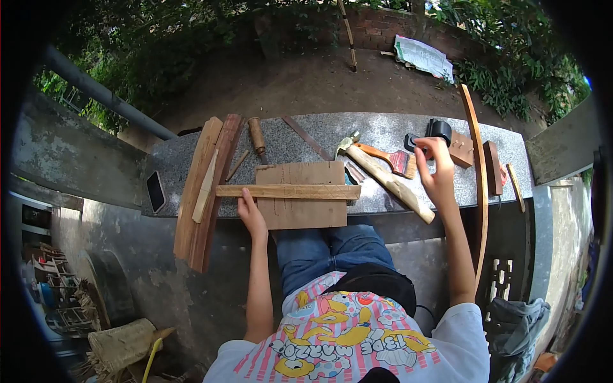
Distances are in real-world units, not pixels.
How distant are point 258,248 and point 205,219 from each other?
186 millimetres

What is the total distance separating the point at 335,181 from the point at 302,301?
302 millimetres

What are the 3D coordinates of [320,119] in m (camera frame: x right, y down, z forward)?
(0.031, -0.222, 0.546)

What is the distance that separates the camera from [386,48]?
5.521 feet

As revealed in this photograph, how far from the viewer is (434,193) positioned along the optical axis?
0.937 feet

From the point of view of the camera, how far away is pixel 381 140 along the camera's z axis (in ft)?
1.687

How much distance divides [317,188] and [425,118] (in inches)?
16.72

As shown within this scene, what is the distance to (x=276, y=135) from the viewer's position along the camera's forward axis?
54.8 centimetres

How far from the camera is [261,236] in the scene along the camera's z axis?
43.8 centimetres

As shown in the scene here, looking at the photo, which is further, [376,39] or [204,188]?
[376,39]

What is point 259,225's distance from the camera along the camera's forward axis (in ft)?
1.446

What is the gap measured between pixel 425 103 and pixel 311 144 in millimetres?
1824

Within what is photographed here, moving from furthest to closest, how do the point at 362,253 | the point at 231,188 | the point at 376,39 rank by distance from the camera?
the point at 376,39 → the point at 362,253 → the point at 231,188

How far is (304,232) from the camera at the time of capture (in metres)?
0.582

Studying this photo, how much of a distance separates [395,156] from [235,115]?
0.486 meters

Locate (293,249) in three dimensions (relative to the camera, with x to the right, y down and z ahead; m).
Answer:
(-0.047, 0.164, 0.568)

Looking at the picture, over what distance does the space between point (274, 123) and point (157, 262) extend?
1.467 m

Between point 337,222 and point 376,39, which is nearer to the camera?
point 337,222

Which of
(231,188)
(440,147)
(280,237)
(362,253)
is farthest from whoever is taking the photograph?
(280,237)

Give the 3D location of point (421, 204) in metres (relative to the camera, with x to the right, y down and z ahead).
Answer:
(0.288, 0.026, 0.444)

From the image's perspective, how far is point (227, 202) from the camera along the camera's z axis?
52.2cm

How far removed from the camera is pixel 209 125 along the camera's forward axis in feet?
1.743

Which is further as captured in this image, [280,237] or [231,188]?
[280,237]
